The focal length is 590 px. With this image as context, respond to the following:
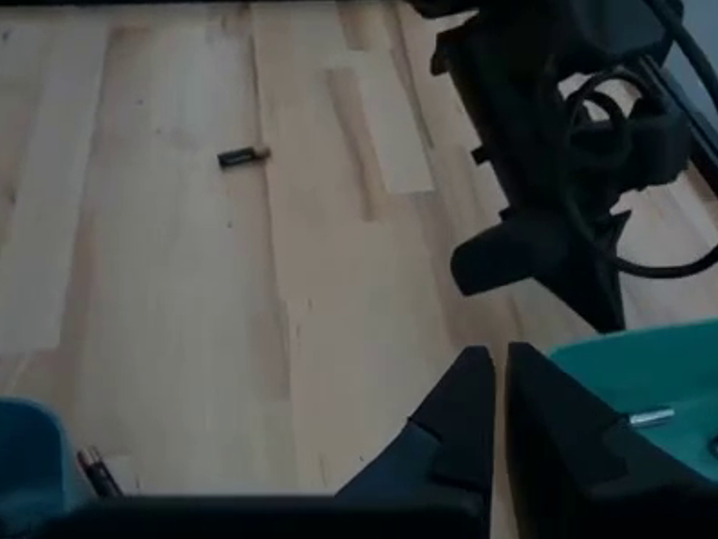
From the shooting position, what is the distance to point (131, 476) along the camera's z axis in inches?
13.54

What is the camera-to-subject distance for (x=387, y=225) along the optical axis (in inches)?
18.13

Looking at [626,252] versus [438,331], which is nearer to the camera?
[438,331]

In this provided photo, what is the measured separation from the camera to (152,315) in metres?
0.408

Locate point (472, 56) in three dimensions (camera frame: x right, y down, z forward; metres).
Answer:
(0.065, -0.121, 0.330)

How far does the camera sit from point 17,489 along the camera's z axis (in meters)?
0.331

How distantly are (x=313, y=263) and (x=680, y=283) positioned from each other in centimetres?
28.2

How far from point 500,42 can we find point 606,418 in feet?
0.903

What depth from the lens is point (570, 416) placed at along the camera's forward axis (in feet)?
0.236

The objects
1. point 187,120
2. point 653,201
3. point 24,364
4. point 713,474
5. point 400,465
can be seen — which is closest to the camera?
point 400,465

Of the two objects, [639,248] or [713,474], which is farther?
[639,248]

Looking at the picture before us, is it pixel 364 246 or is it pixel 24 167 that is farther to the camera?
pixel 24 167

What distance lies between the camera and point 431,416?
7.5cm

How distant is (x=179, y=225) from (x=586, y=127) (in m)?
0.297

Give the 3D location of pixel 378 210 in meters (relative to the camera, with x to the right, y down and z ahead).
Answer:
(0.017, -0.047, 0.470)

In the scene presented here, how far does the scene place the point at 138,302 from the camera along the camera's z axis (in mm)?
414

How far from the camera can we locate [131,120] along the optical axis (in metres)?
0.526

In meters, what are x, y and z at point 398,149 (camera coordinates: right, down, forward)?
(0.036, -0.105, 0.514)

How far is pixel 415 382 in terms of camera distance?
0.379 meters

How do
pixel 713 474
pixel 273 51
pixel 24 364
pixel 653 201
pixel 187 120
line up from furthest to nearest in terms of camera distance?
pixel 273 51 > pixel 187 120 > pixel 653 201 > pixel 24 364 > pixel 713 474

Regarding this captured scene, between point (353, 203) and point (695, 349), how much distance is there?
269mm

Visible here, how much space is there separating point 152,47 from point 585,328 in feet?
1.569

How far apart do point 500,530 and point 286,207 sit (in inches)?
10.96
